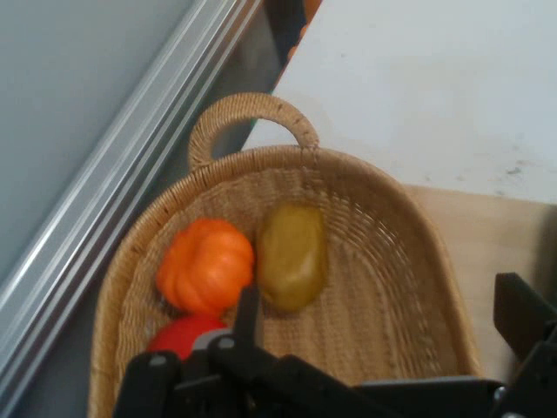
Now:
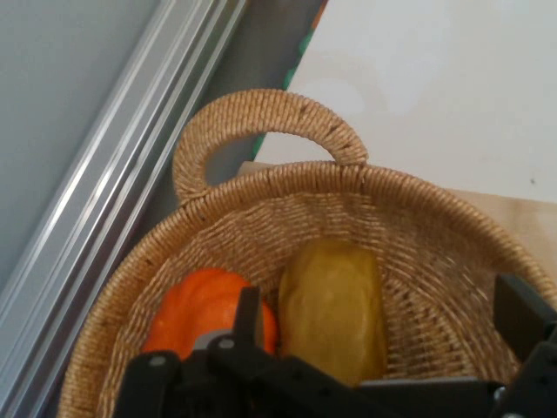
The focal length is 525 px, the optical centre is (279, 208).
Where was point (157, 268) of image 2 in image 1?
[169, 217]
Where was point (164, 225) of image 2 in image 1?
[178, 183]
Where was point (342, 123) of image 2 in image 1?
[303, 117]
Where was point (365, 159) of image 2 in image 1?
[317, 143]
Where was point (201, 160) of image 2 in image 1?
[211, 136]
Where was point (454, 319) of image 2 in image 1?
[372, 258]
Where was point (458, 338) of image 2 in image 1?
[374, 270]
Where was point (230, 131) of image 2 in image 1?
[233, 116]
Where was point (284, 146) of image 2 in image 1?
hidden
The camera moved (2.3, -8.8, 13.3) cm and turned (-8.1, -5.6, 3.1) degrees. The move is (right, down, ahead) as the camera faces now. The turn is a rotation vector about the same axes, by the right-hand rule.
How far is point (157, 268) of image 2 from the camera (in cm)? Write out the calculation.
Match in image 1: (169, 217)
Lens distortion: small
Corrected for the turn = (169, 217) rotated by (8.1, 5.6, -3.1) degrees = (220, 147)
Disparity in y = 147 - 268 = -121 px
Pixels from centre = 147 - 208 = -61 px
Depth = (focal length × move down - pixels from centre × move ahead) / disparity = (525 × (-8.8) - (-61) × 13.3) / (-121) = (-4620 - (-811.3)) / (-121) = -3808.7 / (-121) = 31.5 cm
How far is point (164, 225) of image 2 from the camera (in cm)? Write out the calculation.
Match in image 1: (178, 183)
Lens distortion: small
Corrected for the turn = (178, 183) rotated by (8.1, 5.6, -3.1) degrees = (226, 113)
Disparity in y = 113 - 225 = -112 px
Pixels from centre = 113 - 208 = -95 px
Depth = (focal length × move down - pixels from centre × move ahead) / disparity = (525 × (-8.8) - (-95) × 13.3) / (-112) = (-4620 - (-1263.5)) / (-112) = -3356.5 / (-112) = 30.0 cm
